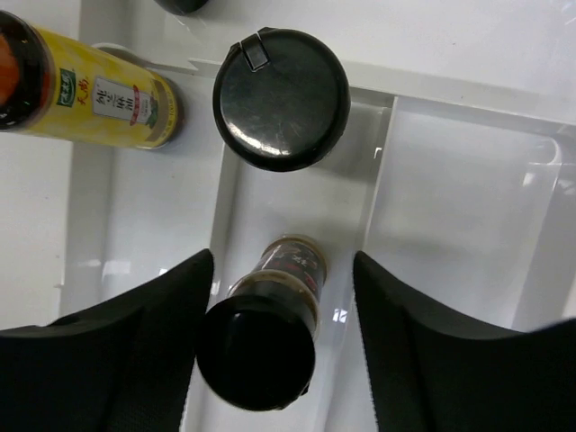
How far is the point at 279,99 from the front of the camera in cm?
10.1

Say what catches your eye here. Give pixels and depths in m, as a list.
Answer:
- tiny dark jar [270,346]: 0.106 m

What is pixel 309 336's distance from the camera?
10.6 centimetres

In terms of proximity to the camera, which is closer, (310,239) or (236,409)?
(310,239)

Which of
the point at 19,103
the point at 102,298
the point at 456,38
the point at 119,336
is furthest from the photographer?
the point at 102,298

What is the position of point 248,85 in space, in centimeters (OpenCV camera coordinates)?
(-1.4, -3.7, 10.1)

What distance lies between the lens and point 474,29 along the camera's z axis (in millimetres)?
190

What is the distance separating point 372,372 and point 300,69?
0.315ft

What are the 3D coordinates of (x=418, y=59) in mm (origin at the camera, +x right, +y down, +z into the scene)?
(68, -85, 195)

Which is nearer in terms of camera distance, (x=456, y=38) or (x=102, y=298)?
(x=456, y=38)

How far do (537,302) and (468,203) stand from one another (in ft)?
0.24

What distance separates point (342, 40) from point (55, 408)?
0.661 feet

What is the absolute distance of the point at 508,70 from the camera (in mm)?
191

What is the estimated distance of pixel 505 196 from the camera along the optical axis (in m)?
0.20

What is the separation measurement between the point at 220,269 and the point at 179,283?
114 millimetres

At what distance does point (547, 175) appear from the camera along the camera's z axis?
0.643 ft

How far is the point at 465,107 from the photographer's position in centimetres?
19.6

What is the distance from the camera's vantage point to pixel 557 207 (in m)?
0.20
